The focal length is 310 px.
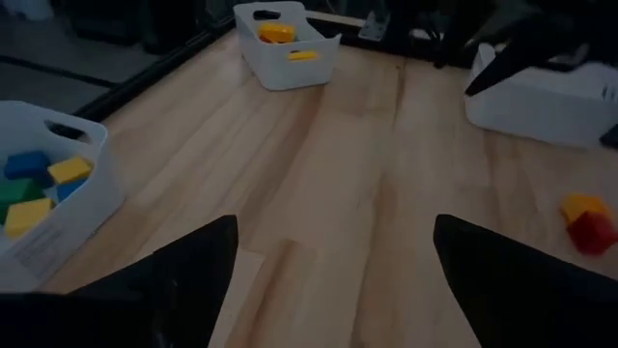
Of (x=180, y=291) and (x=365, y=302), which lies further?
(x=365, y=302)

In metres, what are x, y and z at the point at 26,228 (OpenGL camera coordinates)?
(-0.242, -0.044, -0.263)

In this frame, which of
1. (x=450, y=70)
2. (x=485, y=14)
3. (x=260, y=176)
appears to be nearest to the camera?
(x=485, y=14)

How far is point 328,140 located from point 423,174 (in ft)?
0.432

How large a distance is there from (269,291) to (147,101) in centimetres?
36.0

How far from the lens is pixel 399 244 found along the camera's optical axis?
1.042 feet

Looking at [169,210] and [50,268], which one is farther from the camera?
[169,210]

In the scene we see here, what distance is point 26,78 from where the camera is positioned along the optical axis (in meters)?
2.014

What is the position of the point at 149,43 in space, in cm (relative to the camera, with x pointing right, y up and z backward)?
(-118.0, 97.5, -225.5)

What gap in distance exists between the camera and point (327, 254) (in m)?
0.303

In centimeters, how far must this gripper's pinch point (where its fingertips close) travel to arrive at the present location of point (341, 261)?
20.0

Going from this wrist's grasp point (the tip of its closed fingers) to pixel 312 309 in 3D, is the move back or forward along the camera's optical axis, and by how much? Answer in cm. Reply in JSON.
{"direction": "forward", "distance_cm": 15.4}

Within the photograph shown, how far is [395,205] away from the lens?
35.4 cm

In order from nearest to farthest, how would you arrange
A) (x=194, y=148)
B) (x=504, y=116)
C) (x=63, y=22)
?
1. (x=194, y=148)
2. (x=504, y=116)
3. (x=63, y=22)

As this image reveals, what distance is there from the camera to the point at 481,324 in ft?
0.273

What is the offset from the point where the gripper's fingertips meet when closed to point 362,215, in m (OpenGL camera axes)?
(0.046, -0.022, -0.232)

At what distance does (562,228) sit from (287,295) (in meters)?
0.316

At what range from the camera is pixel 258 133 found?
430 mm

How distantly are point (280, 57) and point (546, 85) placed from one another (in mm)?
444

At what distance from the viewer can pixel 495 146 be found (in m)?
0.449

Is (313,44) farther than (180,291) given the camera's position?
Yes

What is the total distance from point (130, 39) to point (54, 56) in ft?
1.727

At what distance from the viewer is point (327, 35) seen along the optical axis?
667mm

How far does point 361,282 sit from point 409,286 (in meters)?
0.045

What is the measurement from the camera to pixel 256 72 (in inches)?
21.07

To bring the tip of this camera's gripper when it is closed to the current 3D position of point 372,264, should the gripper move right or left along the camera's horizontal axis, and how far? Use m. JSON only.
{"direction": "right", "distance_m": 0.048}

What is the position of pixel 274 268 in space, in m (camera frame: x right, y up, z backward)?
(-0.034, -0.084, -0.289)
